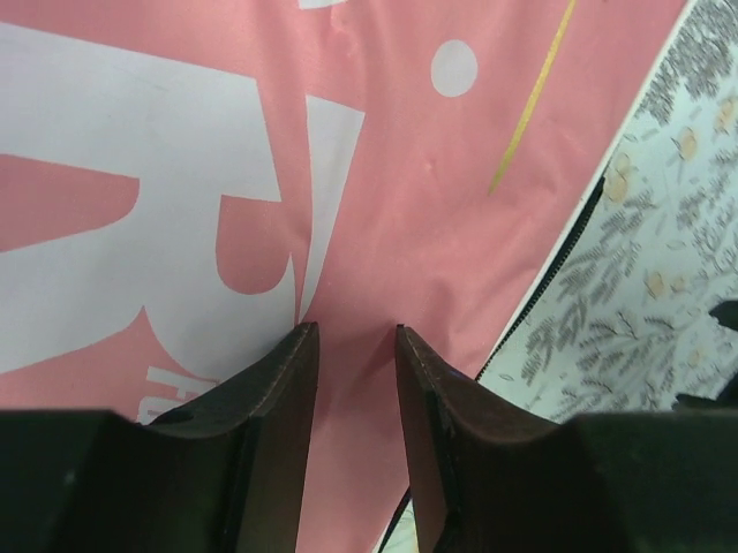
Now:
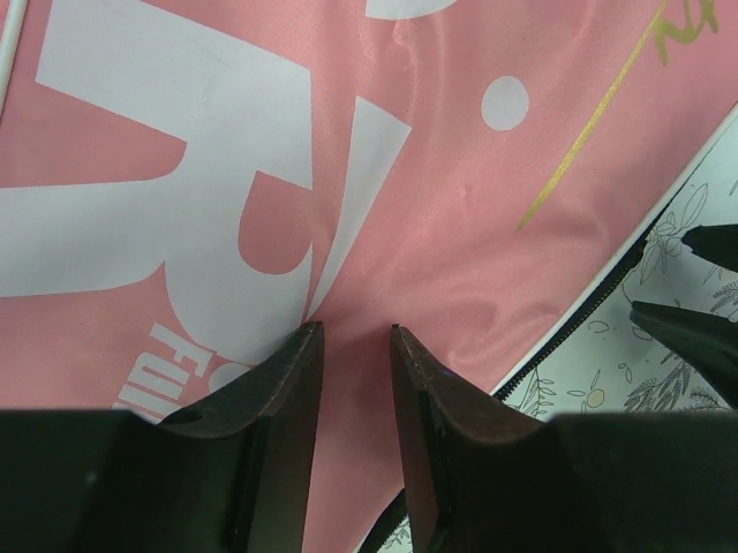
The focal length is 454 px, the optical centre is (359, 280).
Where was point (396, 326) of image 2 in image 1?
moved
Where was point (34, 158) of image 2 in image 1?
out of view
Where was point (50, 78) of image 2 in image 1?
out of view
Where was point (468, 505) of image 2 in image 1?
on the gripper
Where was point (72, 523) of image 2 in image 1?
on the gripper
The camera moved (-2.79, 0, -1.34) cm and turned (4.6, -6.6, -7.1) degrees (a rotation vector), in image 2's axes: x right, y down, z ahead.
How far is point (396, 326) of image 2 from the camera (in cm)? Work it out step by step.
Same point in image 1: it moved, so can't triangulate
Depth by eye ≈ 14.3 cm
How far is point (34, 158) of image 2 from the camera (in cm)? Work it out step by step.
Same point in image 1: out of view, so can't triangulate
Depth by eye ≈ 12.1 cm
